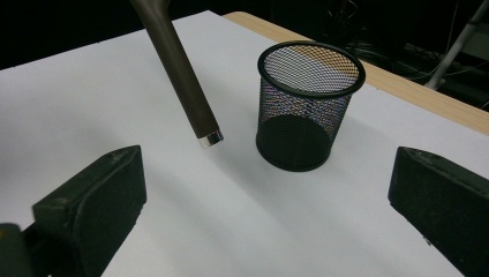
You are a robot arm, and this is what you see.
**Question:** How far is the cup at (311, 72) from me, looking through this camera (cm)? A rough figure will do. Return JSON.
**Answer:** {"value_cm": 25}

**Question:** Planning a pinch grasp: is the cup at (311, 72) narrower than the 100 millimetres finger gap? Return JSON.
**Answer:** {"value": true}

